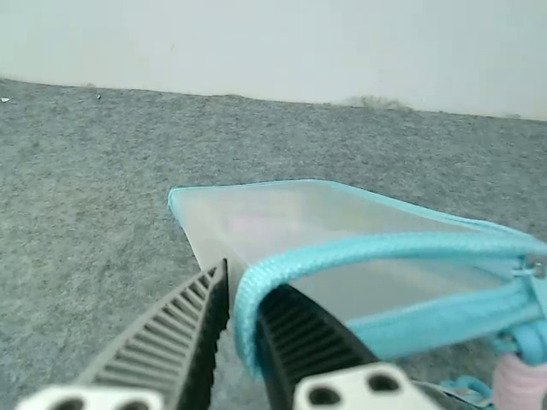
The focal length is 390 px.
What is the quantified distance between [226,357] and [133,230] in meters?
0.118

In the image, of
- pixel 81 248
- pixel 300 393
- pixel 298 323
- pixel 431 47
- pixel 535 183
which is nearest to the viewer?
pixel 300 393

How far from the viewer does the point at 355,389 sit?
7.2 centimetres

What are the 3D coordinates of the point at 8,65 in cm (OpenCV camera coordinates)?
(-29.2, -15.4, 42.5)

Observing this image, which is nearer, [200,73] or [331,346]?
[331,346]

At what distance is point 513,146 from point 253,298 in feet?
1.124

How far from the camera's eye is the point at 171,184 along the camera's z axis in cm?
30.9

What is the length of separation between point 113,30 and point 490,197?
0.378 m

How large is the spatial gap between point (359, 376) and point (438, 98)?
37.4 cm

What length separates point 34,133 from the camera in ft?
1.172

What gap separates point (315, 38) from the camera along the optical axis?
36.8 cm

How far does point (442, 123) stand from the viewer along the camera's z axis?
0.380m

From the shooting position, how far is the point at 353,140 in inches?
14.06

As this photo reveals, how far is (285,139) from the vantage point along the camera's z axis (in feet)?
1.172

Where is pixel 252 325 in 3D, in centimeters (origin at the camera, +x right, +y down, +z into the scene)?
(-0.6, 3.3, 10.4)

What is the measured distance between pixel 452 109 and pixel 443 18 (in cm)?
8.9

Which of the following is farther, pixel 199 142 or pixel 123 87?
pixel 123 87

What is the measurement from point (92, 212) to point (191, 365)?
23.4cm

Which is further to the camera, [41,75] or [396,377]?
[41,75]

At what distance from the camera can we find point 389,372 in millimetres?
75

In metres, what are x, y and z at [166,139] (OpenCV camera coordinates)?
(-0.098, -0.060, 0.355)

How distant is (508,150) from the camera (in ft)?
1.143

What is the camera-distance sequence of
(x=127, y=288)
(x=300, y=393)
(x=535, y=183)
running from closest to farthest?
1. (x=300, y=393)
2. (x=127, y=288)
3. (x=535, y=183)
